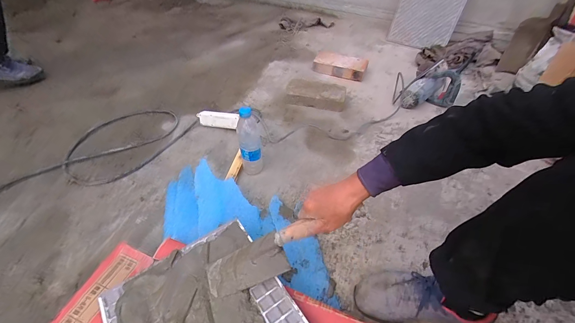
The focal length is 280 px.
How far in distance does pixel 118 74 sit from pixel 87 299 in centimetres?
102.0

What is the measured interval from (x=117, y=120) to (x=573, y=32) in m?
1.686

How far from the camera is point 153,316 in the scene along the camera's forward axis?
0.498 meters

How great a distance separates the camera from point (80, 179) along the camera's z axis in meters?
0.839

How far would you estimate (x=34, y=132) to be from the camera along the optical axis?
96.5cm

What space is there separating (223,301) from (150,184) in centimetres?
47.5

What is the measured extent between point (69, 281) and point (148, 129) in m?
0.526

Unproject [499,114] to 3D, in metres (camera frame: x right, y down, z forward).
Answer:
(0.273, -0.060, 0.356)

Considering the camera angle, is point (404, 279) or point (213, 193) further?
point (213, 193)

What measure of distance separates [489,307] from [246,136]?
1.952 feet

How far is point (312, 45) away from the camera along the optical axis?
149.9cm

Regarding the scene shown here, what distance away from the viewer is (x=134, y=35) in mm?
1658

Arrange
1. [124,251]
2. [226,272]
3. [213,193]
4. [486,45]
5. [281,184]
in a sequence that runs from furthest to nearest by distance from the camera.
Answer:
[486,45], [281,184], [213,193], [124,251], [226,272]

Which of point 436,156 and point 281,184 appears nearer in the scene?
point 436,156

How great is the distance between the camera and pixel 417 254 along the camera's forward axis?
2.252ft

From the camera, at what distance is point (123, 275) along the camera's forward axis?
1.929 feet

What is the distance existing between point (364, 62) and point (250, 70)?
1.679 ft

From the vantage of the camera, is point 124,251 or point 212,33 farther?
point 212,33

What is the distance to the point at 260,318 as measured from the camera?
49.8 cm

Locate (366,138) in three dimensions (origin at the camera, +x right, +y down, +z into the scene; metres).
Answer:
(0.281, -0.083, 0.979)

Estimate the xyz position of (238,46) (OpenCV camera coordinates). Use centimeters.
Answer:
(-25.3, -59.9, 144.0)

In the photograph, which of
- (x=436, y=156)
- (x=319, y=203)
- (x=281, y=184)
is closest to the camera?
(x=436, y=156)

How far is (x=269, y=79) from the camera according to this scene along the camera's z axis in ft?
4.092
